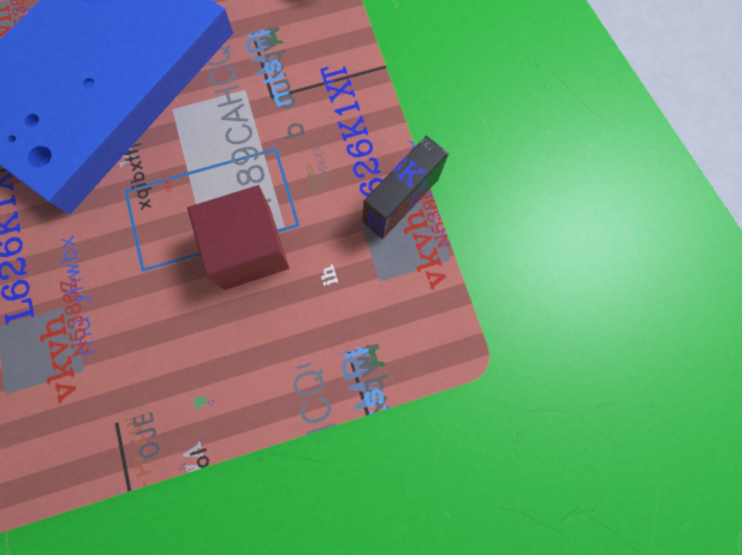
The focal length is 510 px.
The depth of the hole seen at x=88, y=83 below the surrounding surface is 0.003 meters.
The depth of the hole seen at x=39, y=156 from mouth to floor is 0.011 meters.
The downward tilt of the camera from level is 78 deg.
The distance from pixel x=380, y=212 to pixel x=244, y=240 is 0.070 meters.
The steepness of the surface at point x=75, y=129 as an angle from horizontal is 0 deg.
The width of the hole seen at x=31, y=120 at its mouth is 0.008 meters.
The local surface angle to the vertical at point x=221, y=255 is 90 deg.
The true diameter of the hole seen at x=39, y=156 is 0.013 meters.
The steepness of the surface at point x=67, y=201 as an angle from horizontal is 90 deg.
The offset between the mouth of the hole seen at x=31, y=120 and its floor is 0.007 meters.
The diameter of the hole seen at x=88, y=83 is 0.007 meters.
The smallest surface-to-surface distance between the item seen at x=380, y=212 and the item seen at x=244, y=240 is 0.048 meters.
